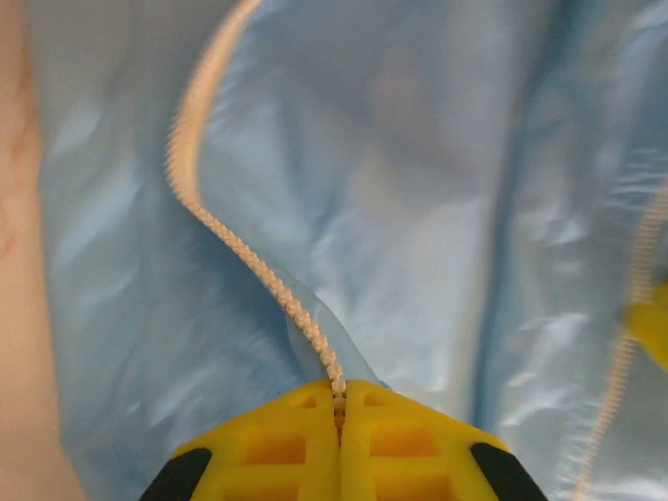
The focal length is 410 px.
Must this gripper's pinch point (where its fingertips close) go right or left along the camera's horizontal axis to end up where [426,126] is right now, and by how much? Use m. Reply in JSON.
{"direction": "right", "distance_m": 0.038}

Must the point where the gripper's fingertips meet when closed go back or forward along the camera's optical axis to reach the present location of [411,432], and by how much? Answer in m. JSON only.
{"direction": "back", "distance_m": 0.022}

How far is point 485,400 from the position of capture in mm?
202

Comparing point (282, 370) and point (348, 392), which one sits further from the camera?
point (282, 370)

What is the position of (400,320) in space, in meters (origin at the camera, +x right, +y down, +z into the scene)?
(0.029, 0.032, 0.184)

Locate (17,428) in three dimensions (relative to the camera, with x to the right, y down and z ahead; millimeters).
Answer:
(-120, 68, 154)

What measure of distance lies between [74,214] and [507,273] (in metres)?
0.187

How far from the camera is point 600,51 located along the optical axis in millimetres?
189

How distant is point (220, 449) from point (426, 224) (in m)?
0.141

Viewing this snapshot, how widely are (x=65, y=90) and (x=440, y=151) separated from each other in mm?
147

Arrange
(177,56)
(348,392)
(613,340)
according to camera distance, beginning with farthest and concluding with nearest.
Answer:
(613,340) > (177,56) > (348,392)

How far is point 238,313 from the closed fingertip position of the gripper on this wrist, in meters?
0.085

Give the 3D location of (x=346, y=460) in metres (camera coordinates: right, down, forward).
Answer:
(0.002, 0.032, 0.061)

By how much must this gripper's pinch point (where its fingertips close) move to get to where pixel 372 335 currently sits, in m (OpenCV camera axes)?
(0.015, 0.003, 0.086)

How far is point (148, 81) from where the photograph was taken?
0.149 metres

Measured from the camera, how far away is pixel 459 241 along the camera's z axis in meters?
0.190

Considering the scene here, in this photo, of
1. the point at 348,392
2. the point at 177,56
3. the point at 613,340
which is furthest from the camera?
the point at 613,340

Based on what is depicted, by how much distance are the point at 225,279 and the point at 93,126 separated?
0.242 feet

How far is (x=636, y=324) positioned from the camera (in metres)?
0.211

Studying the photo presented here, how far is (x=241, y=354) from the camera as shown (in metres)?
0.168

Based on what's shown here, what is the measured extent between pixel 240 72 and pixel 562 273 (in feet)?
0.579

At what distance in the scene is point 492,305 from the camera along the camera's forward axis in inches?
7.85

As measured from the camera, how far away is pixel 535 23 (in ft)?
0.593

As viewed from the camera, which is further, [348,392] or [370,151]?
[370,151]

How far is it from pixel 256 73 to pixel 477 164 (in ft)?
0.336

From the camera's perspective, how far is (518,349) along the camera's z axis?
7.82 inches

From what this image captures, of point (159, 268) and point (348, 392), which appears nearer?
point (348, 392)
